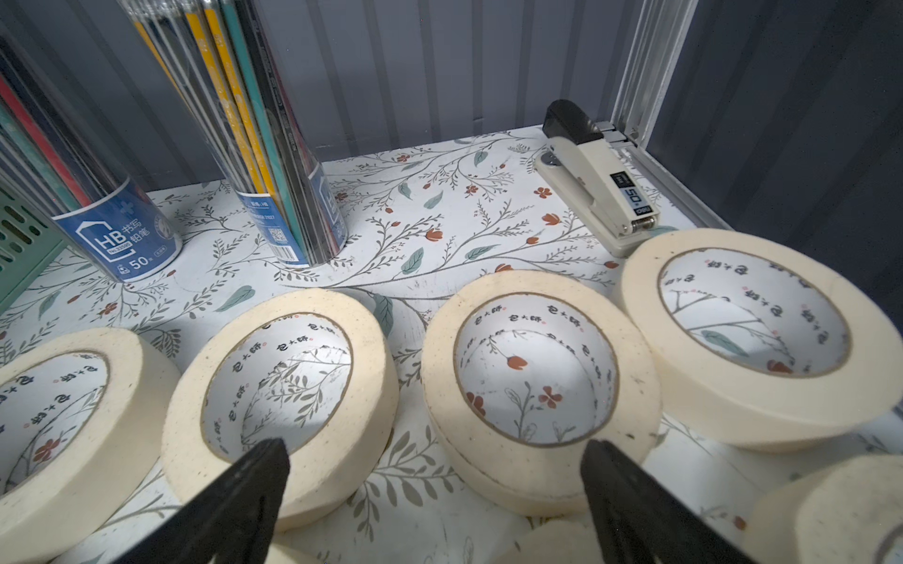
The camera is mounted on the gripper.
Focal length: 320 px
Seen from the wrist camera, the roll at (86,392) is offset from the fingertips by 24.7 cm to the left.
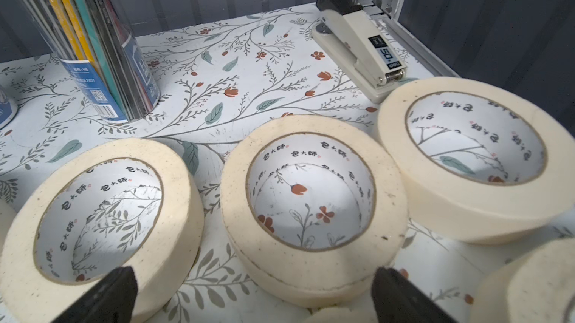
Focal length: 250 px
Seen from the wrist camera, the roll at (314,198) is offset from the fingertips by 4.3 cm to the right.
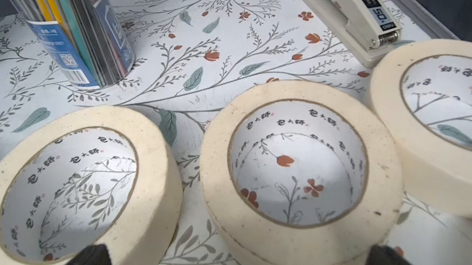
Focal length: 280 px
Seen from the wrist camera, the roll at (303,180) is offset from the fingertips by 4.2 cm to the right.
